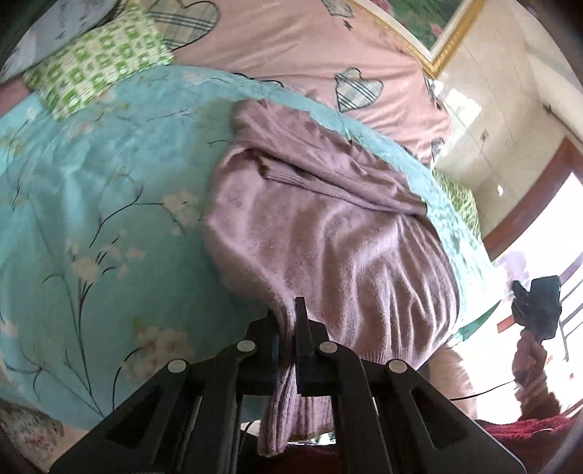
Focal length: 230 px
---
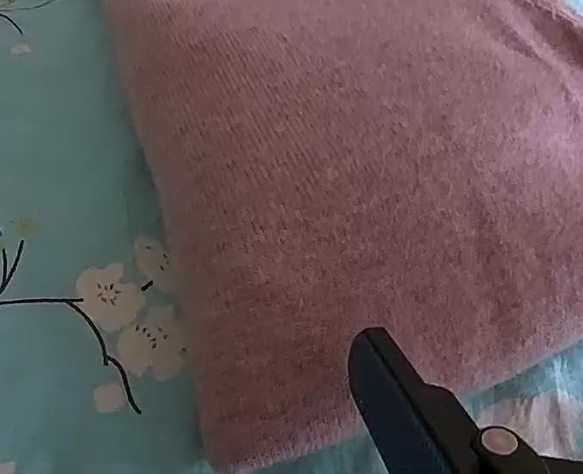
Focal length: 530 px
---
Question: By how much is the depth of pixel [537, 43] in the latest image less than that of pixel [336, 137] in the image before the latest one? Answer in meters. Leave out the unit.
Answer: 0.319

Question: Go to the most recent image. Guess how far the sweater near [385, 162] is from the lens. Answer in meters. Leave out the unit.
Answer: 0.167

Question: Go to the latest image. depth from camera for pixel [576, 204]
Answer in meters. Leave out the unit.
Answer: 0.173

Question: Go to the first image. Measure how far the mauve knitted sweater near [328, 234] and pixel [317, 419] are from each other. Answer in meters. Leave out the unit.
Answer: 0.231

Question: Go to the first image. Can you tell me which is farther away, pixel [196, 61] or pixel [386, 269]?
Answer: pixel [196, 61]

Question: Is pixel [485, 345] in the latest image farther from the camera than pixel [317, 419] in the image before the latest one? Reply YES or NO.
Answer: YES

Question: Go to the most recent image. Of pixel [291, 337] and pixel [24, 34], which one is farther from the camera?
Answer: pixel [24, 34]

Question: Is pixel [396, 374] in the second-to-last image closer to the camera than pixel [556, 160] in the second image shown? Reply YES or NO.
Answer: YES

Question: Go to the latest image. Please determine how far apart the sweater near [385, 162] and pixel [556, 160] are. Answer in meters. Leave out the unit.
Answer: 0.071

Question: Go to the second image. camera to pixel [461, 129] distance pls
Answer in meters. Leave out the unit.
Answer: 0.176

